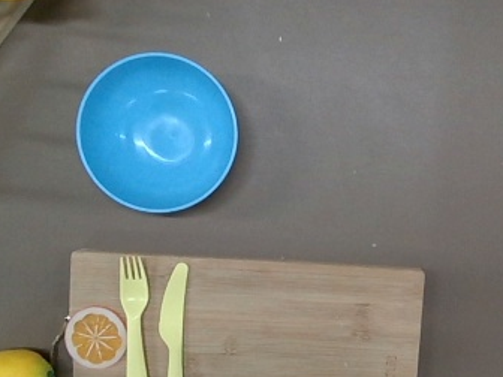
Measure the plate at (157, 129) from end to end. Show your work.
Real span ≈ 13.6 cm
Opposite edges: (157, 53), (157, 213)
Span in the image = 213 - 53 = 160 px
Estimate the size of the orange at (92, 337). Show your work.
Real span ≈ 5.7 cm
Opposite edges: (65, 337), (126, 337)
Span in the image = 126 - 65 = 61 px
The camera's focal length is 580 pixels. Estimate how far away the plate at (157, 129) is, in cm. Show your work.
Depth = focal length * real span / span in the image = 580 * 13.6 / 160 = 49.3 cm
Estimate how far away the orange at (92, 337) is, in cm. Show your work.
Depth = focal length * real span / span in the image = 580 * 5.7 / 61 = 54.2 cm
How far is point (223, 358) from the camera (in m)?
0.54
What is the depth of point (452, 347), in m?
0.57
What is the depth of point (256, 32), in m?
0.54
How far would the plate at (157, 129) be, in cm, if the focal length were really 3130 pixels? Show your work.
Depth = focal length * real span / span in the image = 3130 * 13.6 / 160 = 266.1 cm
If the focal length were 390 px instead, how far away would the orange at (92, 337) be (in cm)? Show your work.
Depth = focal length * real span / span in the image = 390 * 5.7 / 61 = 36.4 cm
